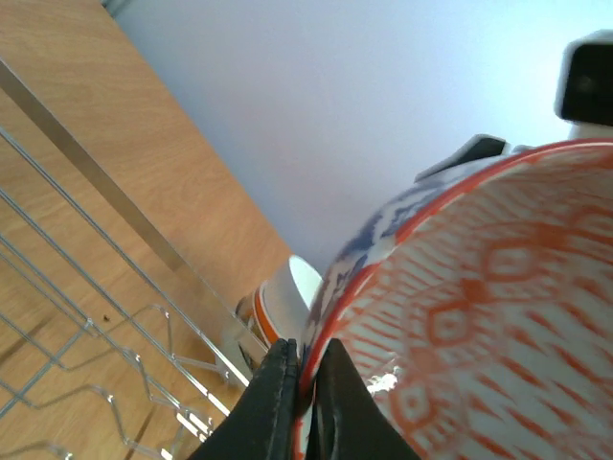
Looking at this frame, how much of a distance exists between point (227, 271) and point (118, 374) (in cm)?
22.9

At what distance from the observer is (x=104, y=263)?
0.35 m

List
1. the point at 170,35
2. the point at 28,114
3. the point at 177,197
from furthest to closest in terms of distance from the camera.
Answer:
the point at 170,35 → the point at 177,197 → the point at 28,114

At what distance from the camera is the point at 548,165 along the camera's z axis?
103mm

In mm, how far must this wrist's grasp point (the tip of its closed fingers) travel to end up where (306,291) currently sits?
269

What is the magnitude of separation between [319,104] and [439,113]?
0.22m

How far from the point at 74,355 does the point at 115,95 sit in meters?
0.38

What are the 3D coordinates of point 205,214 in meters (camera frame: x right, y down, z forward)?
(-0.144, -0.019, 0.552)

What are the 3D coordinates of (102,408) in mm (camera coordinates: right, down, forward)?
(-148, 134, 275)

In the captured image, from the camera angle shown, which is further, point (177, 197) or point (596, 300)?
point (177, 197)

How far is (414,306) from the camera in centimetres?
13.5

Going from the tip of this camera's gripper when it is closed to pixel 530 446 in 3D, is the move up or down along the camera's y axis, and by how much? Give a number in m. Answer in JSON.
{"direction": "down", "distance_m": 0.045}

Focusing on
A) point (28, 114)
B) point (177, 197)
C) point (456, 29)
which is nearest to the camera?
point (28, 114)

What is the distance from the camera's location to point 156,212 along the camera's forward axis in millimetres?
456

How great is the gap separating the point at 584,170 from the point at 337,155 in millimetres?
642

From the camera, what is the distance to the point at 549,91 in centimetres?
65.3

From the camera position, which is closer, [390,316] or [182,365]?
[390,316]

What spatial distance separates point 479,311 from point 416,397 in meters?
0.04

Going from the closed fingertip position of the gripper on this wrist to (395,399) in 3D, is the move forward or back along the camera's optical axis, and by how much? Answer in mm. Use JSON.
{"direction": "forward", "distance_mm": 38}

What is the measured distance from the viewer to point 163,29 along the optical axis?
2.254 ft

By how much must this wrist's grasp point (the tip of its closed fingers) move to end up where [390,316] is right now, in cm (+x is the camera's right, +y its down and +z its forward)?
(3.0, -0.2, 3.8)

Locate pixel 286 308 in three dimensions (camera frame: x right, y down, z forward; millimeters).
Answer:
(-15, 73, 340)

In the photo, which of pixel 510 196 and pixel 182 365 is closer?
pixel 510 196

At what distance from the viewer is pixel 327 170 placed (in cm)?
74.9

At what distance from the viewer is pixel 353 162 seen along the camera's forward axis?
74.0 cm

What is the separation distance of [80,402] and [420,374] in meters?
0.25

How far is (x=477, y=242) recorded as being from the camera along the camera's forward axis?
0.13 m
